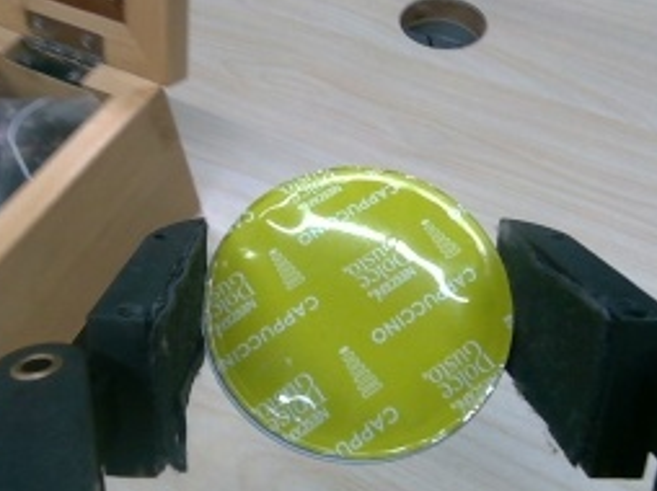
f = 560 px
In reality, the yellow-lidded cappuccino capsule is 46 millimetres wide.
